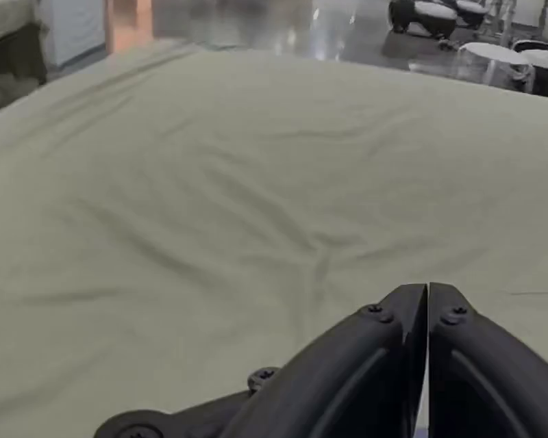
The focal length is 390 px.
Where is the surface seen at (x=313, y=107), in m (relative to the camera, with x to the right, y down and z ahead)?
(0.073, -0.218, 0.743)

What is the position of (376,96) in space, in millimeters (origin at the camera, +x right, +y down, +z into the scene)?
(222, -272, 814)

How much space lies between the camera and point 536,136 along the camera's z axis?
0.671m

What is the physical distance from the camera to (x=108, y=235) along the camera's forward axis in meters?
0.442

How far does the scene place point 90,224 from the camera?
455mm

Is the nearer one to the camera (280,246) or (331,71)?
(280,246)

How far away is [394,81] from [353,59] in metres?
1.998

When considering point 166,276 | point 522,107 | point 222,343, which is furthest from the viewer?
point 522,107

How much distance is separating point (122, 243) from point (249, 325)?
175mm

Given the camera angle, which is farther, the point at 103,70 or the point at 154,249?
the point at 103,70

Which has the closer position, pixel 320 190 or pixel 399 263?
pixel 399 263

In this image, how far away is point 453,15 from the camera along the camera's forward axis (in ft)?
10.370

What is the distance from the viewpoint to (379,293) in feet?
1.249

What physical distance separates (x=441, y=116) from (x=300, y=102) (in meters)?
0.301

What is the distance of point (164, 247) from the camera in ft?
1.418

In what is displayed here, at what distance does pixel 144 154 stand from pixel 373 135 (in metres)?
0.384

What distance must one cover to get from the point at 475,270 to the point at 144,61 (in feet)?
2.938

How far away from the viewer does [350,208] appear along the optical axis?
1.605 feet

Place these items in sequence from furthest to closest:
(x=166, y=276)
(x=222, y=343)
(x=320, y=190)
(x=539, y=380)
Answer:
1. (x=320, y=190)
2. (x=166, y=276)
3. (x=222, y=343)
4. (x=539, y=380)

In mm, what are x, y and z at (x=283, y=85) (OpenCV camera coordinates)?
(14, -292, 836)

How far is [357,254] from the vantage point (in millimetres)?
426

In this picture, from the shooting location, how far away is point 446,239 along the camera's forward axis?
1.438 feet

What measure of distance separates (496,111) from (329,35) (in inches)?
115.16
